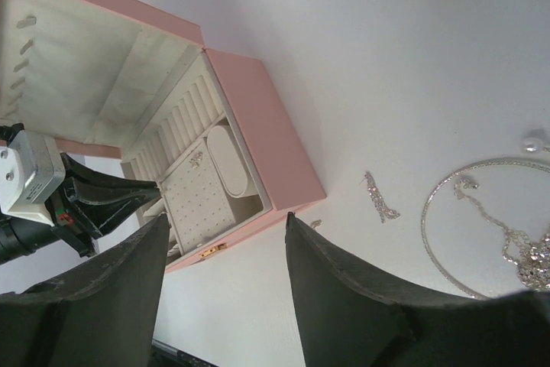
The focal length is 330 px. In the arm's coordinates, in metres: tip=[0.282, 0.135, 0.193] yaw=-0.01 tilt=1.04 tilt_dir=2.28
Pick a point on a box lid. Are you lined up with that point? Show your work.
Box lid: at (82, 57)
Going straight down, the gripper lands at: (394, 175)
Gap right in the image ≈ -0.237 m
Gap up in the image ≈ 0.105 m
Image right, in the arm's axes = (cos(yaw), sin(yaw)) = (cos(-0.01), sin(-0.01)) = (1.000, -0.010)
Image up, in the arm's axes = (-sin(yaw), cos(yaw)) = (0.010, 1.000)
Move = gap right × image right + gap up × image up = -0.237 × (1.000, -0.010) + 0.105 × (0.010, 1.000) = (-0.236, 0.107) m
Goal = tip + move = (0.282, 0.135) + (-0.236, 0.107) = (0.046, 0.242) m
Length of the move = √((-0.236)² + 0.107²) = 0.259 m
Lined up (within 0.02 m)? 0.259 ≥ 0.02, so no
